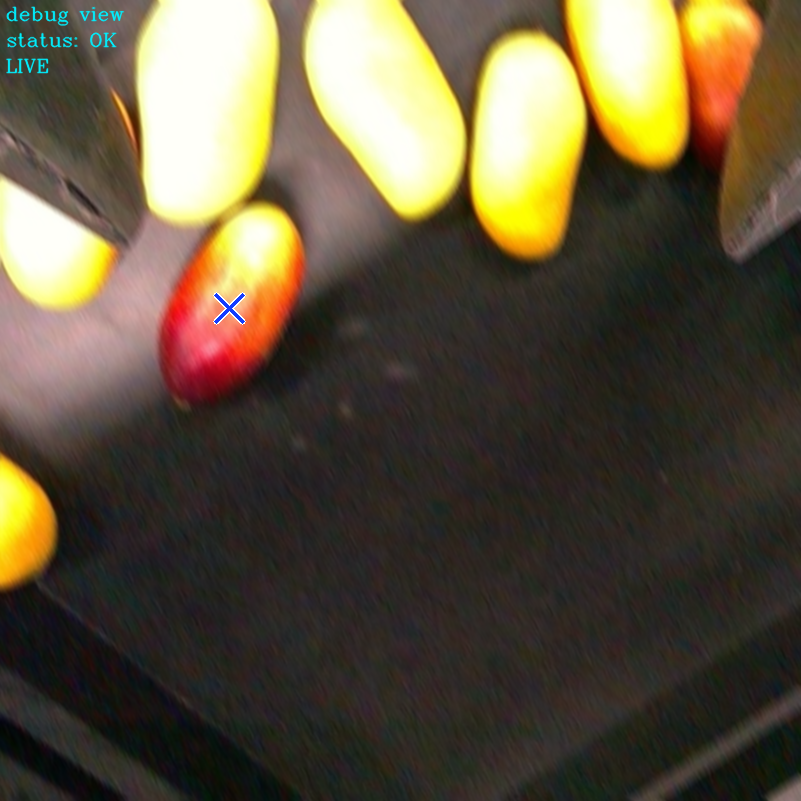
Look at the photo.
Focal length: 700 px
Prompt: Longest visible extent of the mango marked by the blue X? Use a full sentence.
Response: Measured along its longest side, the mango marked by the blue X is about 12.4 centimetres.

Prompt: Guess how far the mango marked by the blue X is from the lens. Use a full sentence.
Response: From the look of it, the mango marked by the blue X is 36.5 centimetres from the camera.

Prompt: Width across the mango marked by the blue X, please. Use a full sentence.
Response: In reality, the mango marked by the blue X is 5.9 centimetres wide.

